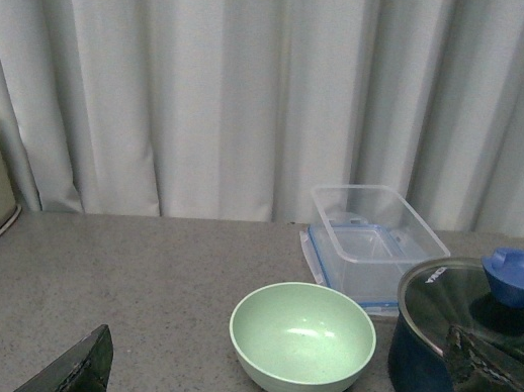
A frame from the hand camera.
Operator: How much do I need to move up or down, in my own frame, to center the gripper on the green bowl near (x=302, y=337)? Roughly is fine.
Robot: Down: 9 in.
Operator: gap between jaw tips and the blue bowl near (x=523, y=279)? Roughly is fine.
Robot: Roughly 12 in.
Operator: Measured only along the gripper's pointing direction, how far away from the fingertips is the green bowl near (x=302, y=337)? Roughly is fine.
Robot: Roughly 10 in.
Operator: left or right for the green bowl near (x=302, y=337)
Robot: Right.
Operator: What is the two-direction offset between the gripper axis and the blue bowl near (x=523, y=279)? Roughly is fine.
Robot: Right: 9 in and down: 4 in.
